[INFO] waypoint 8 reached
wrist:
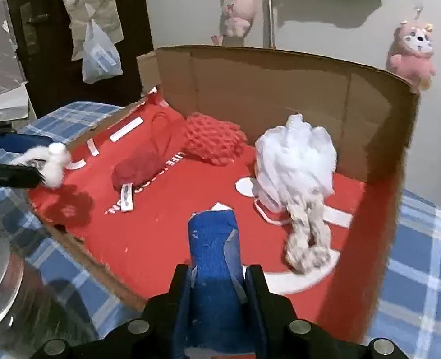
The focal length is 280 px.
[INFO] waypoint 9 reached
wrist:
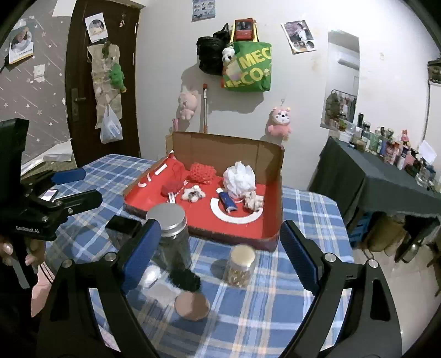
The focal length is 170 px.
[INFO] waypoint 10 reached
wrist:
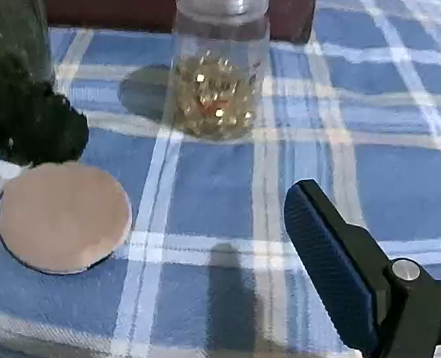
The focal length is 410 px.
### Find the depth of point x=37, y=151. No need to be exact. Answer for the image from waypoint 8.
21 cm, roughly.

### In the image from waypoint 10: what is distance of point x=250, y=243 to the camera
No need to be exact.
The camera is 16 cm from point x=250, y=243.

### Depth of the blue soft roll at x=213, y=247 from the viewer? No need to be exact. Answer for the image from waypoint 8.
I'd say 12 cm.

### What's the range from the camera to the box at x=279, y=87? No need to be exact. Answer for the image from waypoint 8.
Estimated at 31 cm.

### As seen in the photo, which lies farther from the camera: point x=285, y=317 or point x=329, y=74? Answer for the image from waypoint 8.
It's point x=329, y=74.

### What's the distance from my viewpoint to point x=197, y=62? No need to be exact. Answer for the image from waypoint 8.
36 cm, roughly.

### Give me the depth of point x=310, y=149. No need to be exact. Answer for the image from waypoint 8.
Roughly 27 cm.

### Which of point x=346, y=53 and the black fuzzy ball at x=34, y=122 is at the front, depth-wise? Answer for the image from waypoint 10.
The black fuzzy ball at x=34, y=122 is nearer.

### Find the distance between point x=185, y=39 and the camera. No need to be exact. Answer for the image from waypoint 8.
Around 141 cm.

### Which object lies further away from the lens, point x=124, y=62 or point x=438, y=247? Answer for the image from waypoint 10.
Point x=124, y=62 is deeper.

